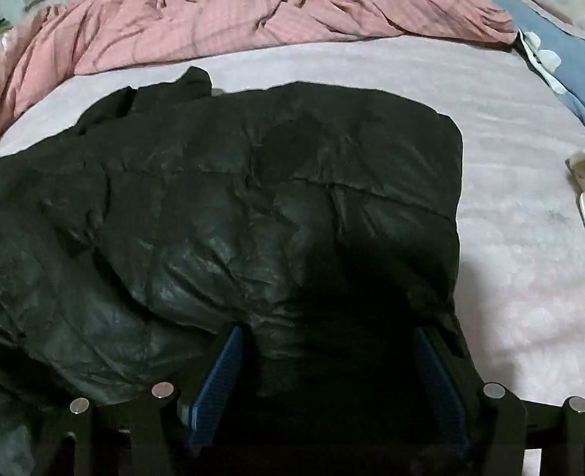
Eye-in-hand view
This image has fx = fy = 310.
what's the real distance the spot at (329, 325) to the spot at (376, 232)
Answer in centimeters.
roughly 4.0 centimeters

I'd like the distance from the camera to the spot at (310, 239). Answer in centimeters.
Looks like 12.2 centimeters.

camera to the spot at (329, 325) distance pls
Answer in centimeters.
Estimated at 11.2 centimeters.

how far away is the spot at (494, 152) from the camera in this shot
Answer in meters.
Approximately 0.214 meters.

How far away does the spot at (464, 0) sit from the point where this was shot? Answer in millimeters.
The camera is 306 millimeters from the spot at (464, 0).

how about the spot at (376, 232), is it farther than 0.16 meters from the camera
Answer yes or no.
No.

